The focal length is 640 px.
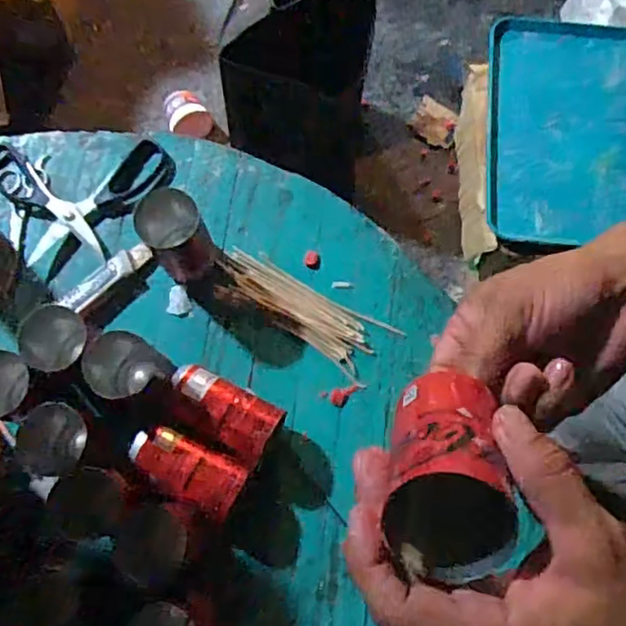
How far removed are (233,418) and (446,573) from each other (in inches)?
11.19

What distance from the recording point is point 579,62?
1224mm

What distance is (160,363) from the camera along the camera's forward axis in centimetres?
58.2

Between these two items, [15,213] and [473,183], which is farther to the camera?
[473,183]

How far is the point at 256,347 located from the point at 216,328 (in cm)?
4.1

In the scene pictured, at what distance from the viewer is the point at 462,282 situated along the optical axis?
1363mm

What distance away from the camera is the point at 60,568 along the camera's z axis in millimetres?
486

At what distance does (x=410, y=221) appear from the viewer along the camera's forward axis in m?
1.456

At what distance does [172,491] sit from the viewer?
51.0 centimetres

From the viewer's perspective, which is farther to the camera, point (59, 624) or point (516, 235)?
point (516, 235)

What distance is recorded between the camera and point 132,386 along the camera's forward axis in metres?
0.569

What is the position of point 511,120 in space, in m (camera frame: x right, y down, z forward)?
(0.365, -0.354, 1.193)

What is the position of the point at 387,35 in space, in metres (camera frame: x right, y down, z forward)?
(0.176, -0.651, 1.532)

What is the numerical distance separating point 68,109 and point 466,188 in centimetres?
87.9

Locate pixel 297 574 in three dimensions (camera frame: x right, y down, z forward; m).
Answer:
(-0.013, 0.221, 0.532)

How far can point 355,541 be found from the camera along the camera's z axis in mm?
262

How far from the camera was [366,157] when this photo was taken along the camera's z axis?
1426 millimetres

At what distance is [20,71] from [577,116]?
112.2cm

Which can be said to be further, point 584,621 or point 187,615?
point 187,615

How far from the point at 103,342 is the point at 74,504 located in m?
0.144

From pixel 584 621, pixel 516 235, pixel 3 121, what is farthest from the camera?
pixel 3 121

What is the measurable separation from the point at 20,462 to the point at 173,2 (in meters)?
1.363

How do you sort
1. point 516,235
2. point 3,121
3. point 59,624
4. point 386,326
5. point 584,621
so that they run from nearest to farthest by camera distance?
point 584,621, point 59,624, point 386,326, point 516,235, point 3,121
